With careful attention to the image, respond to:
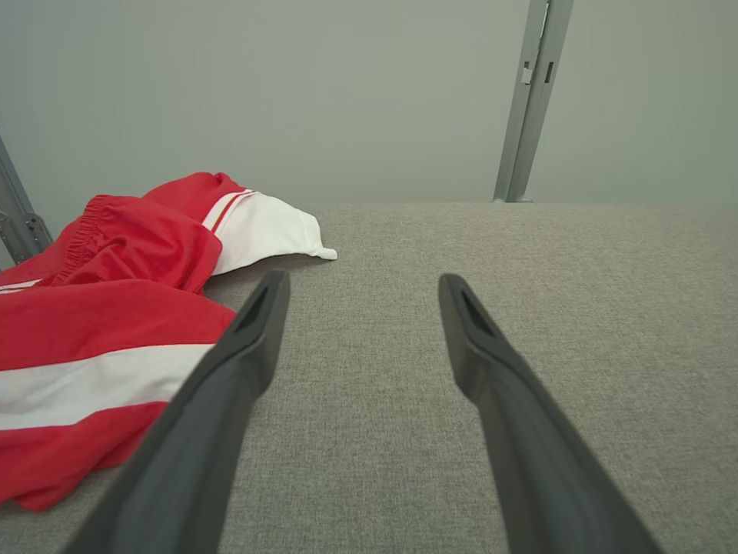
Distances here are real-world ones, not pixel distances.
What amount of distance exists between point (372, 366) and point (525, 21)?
647mm

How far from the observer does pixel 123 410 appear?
0.176 metres

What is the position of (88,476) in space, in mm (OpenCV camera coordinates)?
(-141, 101, 178)

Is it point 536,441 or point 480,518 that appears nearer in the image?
point 536,441

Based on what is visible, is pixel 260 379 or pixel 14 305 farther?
pixel 14 305

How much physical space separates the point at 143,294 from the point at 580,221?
0.401 meters

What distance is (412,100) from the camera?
2.075ft

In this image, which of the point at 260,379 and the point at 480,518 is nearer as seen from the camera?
the point at 260,379

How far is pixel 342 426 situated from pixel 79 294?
0.533ft

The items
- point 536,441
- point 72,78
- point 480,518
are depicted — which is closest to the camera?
point 536,441

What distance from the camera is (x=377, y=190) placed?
0.722 metres

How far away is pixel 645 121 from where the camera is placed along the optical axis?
721 millimetres

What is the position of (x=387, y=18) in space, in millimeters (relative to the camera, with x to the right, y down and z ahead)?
(29, -396, 554)

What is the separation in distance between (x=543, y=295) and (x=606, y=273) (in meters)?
0.070

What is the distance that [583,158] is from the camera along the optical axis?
757 millimetres

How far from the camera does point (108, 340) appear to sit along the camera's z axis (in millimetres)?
195

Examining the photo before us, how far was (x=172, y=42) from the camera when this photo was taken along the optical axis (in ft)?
1.797

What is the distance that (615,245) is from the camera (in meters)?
0.351

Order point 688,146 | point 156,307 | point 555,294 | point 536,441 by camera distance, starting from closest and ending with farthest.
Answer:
point 536,441
point 156,307
point 555,294
point 688,146

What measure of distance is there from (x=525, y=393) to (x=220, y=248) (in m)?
0.254

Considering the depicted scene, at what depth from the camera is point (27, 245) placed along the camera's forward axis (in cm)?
75.3

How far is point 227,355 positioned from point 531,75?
747 millimetres

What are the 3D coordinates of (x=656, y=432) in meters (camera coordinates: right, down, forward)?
(0.152, 0.082, 0.199)
